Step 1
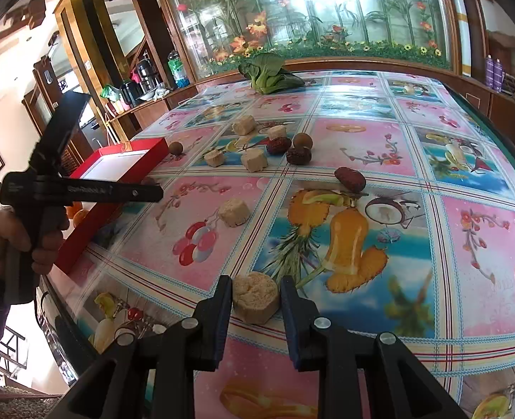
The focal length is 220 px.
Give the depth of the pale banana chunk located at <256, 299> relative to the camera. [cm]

10.9cm

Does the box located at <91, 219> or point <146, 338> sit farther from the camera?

the box located at <91, 219>

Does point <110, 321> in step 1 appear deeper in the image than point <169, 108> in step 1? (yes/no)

no

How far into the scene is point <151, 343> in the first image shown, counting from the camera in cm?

6.4cm

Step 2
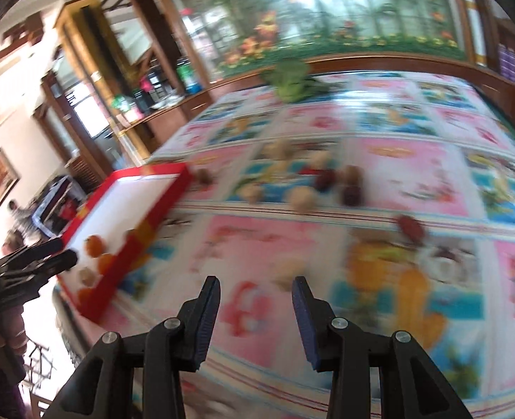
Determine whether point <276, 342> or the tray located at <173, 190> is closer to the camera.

point <276, 342>

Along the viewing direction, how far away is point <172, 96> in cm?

138.8cm

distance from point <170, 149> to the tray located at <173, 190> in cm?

23.1cm

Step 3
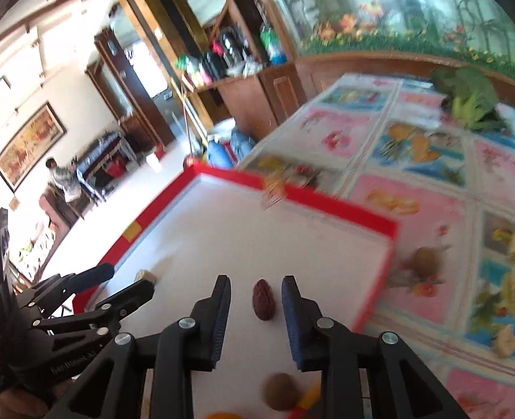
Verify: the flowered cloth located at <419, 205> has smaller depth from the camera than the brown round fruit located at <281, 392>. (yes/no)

no

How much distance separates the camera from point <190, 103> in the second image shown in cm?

140.4cm

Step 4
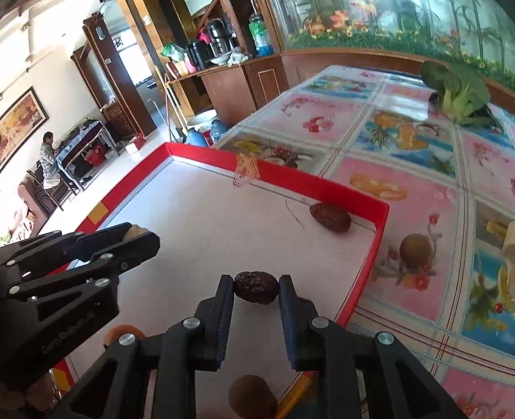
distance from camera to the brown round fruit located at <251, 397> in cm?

7.5cm

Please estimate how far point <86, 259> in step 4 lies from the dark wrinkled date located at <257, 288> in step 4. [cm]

12.4cm

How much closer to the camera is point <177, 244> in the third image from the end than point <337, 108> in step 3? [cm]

11.5cm

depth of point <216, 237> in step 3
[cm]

21.8cm

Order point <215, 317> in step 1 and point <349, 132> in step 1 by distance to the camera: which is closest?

point <215, 317> in step 1

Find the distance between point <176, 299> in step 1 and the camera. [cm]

13.8cm

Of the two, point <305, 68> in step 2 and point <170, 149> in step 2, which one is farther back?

point <170, 149> in step 2

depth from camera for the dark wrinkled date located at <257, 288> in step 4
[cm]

11.2cm

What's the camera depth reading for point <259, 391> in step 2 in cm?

10.2cm

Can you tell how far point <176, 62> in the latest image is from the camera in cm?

141.5cm

